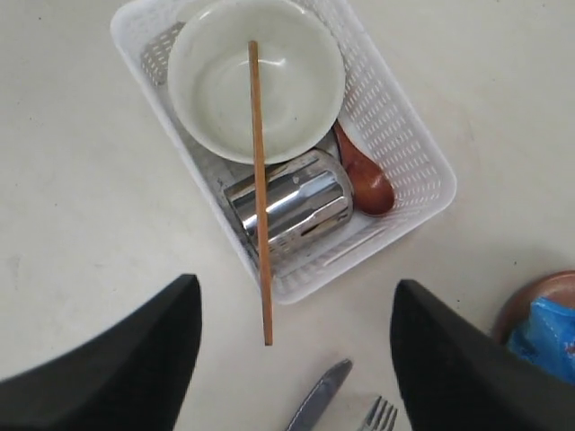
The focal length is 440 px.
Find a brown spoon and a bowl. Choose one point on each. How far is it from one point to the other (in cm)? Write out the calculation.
Brown spoon: at (374, 197), depth ≈ 35.2 cm
Bowl: at (302, 72), depth ≈ 36.7 cm
Difference in the image plane ≈ 11.9 cm
Depth difference = 36.7 - 35.2 = 1.5 cm
Distance = √(difference in the image plane² + depth difference²) = √(11.9² + 1.5²) = 12.0 cm
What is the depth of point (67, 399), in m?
0.06
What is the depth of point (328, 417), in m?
0.35
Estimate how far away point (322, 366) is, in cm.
35.2
